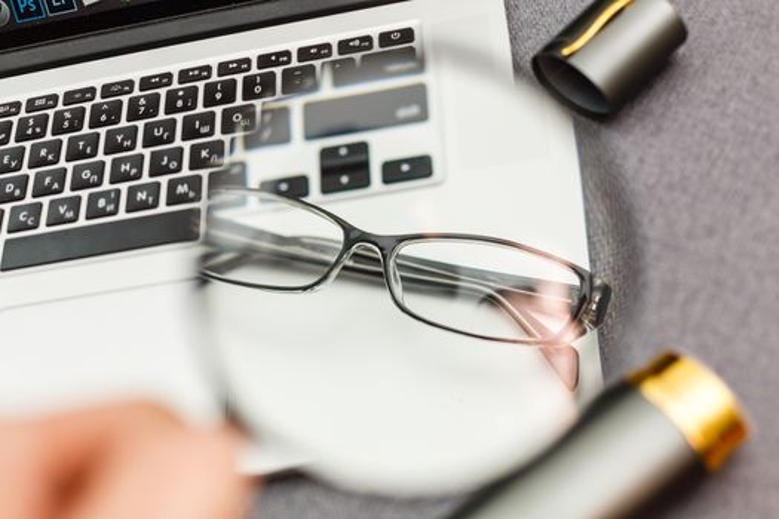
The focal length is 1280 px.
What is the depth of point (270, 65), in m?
0.41
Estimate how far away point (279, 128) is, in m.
0.40
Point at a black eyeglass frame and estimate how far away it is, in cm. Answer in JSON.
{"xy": [396, 243], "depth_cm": 37.4}
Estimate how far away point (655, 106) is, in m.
0.36
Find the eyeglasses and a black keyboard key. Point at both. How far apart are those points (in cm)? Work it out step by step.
Eyeglasses: pixel (404, 269), depth ~ 36.9 cm
Black keyboard key: pixel (365, 111), depth ~ 39.7 cm
Offset across the image ~ 5.0 cm
Depth offset = 39.7 - 36.9 = 2.8 cm
Straight-line distance = sqrt(offset across the image**2 + depth offset**2) = sqrt(5.0**2 + 2.8**2) = 5.7 cm
